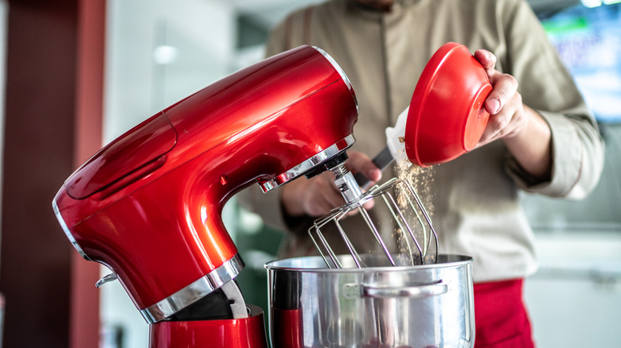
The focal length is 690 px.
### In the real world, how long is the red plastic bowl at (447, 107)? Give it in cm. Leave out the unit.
13.2

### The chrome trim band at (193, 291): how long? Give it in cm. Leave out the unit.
12.4

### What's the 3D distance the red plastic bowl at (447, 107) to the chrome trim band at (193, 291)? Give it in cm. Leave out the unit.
33.5

